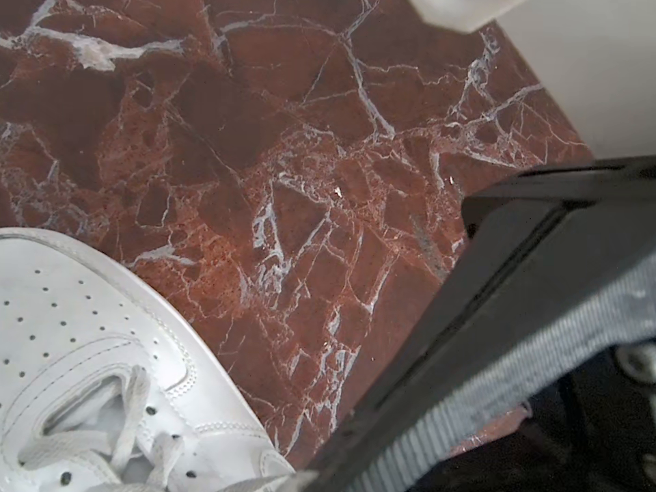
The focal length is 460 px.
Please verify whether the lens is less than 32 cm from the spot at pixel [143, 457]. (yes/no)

yes

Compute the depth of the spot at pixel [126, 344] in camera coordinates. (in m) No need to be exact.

~0.16 m

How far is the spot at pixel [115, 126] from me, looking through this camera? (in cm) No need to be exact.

~25 cm

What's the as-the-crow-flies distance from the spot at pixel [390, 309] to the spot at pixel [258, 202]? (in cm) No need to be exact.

~11 cm

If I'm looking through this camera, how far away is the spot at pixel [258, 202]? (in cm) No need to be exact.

~28 cm

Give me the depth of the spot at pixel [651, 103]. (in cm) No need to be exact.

~10 cm

